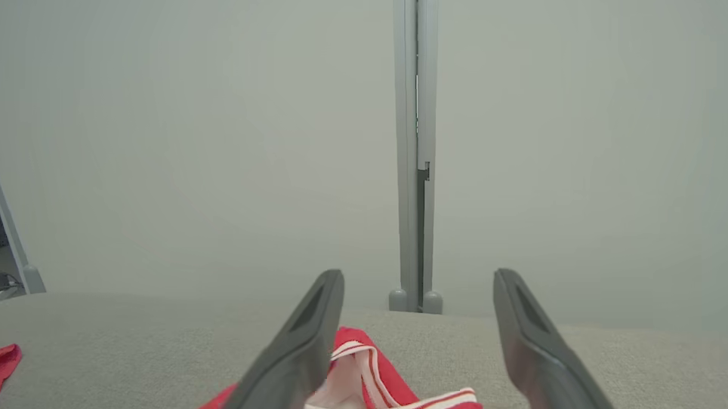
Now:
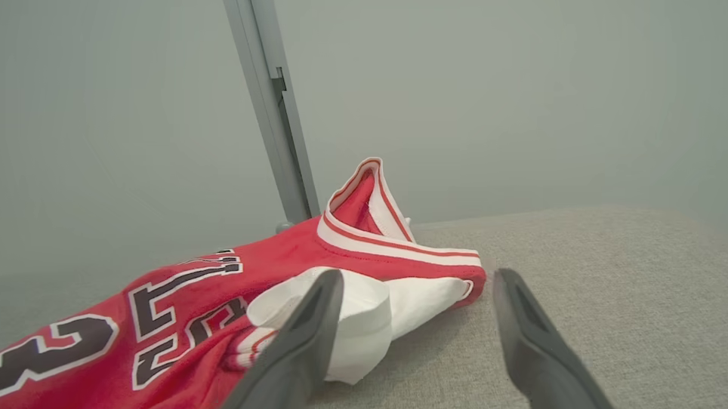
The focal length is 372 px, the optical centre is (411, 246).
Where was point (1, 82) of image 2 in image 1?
[208, 143]
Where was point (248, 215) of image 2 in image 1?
[369, 278]
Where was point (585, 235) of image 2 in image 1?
[723, 370]
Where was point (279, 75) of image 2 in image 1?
[425, 168]
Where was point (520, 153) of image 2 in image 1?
[637, 264]
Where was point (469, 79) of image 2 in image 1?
[595, 192]
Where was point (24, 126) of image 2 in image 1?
[215, 178]
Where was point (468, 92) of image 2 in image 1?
[593, 203]
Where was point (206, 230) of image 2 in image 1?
hidden
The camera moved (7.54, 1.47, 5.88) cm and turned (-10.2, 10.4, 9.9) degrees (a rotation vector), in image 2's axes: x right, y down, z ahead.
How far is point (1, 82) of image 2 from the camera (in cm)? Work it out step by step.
In image 1: (208, 143)
Lens distortion: too large to triangulate
Depth by eye ≈ 54.1 cm
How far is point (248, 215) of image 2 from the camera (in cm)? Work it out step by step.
In image 1: (369, 278)
Lens distortion: small
Corrected for the turn = (369, 278) rotated by (10.2, -10.4, -9.9) degrees = (299, 225)
Shift in x = 299 - 248 = 51 px
Pixels from centre = 299 - 411 = -112 px
Depth = (focal length * move right - pixels from centre * move ahead) / shift = (372 * 7.54 - (-112) * 5.88) / 51 = (2804.88 - (-658.56)) / 51 = 3463.44 / 51 = 67.9 cm
